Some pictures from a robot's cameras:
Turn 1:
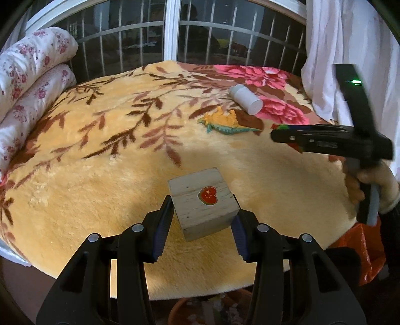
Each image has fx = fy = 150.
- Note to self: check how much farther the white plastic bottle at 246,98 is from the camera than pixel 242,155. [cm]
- 8.8 centimeters
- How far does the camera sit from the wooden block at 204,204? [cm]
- 9.0 centimeters
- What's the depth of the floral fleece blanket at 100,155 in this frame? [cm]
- 20.4 centimeters
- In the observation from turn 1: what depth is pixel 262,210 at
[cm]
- 15.2 centimeters
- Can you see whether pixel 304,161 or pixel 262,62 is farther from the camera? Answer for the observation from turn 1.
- pixel 262,62
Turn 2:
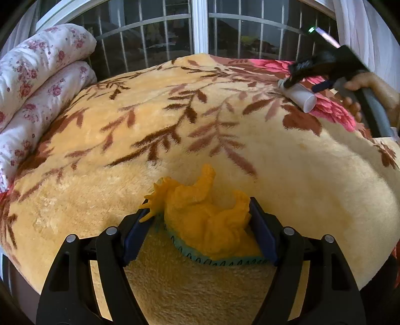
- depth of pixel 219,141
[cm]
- 19.3 centimeters
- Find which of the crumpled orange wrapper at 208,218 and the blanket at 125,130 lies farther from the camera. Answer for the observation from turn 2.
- the blanket
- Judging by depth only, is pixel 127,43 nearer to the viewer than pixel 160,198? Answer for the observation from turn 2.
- no
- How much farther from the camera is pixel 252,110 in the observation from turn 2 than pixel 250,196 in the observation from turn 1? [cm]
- 8.2 centimeters
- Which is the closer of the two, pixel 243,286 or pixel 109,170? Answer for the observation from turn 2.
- pixel 243,286
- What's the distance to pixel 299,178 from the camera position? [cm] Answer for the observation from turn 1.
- 19.7 centimeters
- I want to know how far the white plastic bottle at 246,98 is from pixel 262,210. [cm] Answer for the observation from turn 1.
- 26.7 centimeters
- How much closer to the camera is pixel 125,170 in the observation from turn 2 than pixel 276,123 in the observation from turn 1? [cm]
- 18.8 centimeters
